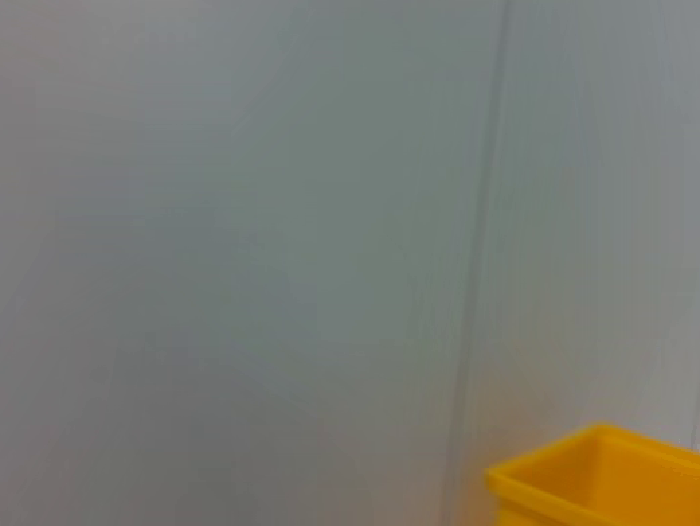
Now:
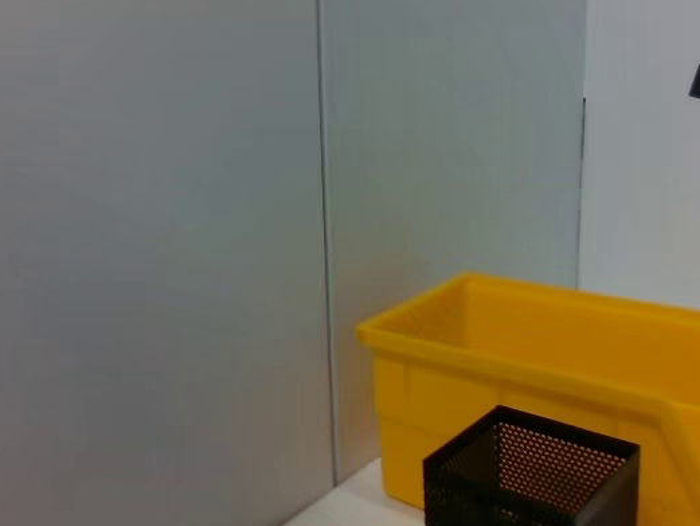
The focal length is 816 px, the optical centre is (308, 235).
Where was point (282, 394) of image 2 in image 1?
out of view
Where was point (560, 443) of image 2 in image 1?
out of view
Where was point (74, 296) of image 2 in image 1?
[213, 403]
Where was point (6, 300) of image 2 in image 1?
[147, 400]
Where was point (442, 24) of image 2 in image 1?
[602, 157]
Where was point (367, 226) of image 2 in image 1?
[503, 359]
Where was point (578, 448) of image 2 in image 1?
out of view
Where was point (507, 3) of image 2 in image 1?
[666, 141]
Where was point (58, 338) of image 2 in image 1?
[190, 447]
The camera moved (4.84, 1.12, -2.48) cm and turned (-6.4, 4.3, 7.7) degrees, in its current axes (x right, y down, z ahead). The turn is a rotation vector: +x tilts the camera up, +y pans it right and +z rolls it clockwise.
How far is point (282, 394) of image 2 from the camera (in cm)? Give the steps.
Match in image 1: out of view, so can't triangulate
Depth ≈ 50.1 cm
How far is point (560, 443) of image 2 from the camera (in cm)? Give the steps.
Match in image 1: out of view, so can't triangulate
Depth ≈ 39.4 cm
